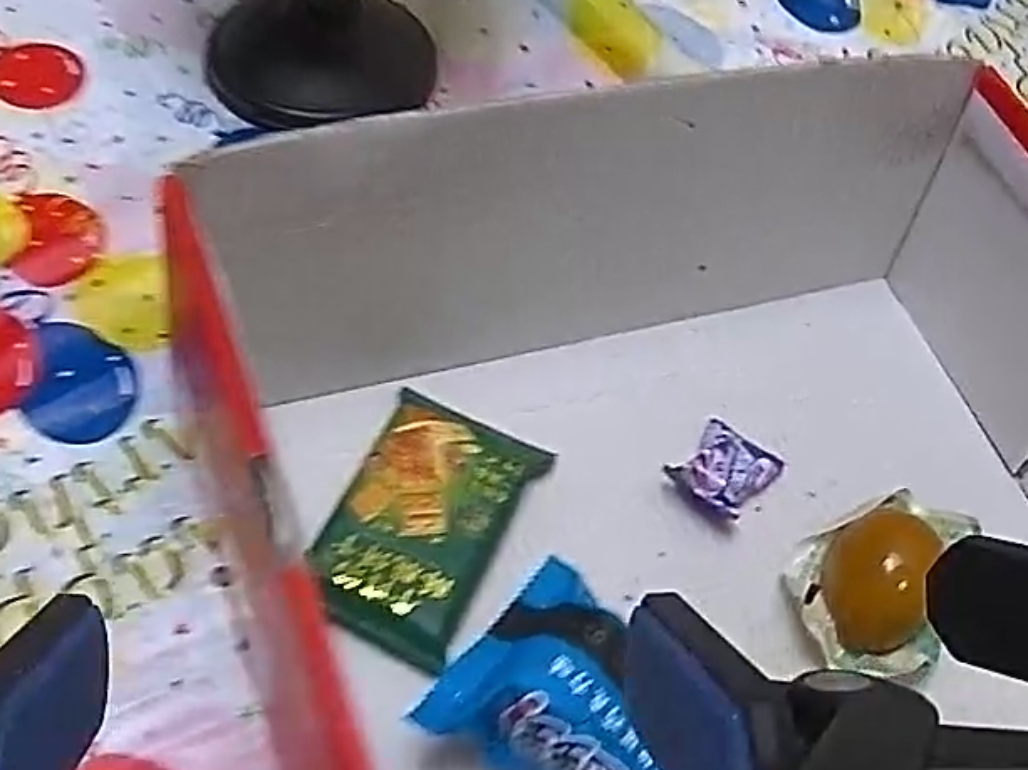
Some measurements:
Prompt: If the items were numbered upward starting from the bottom of the picture, which of the green cracker packet at 403,552 or the blue packet at 534,697 gets the larger number?
Response: the green cracker packet

Prompt: If a marble started at the white cardboard box at 869,265 and rolled straight toward the left edge of the photo, would it cross the photo's centre line?
Response: yes

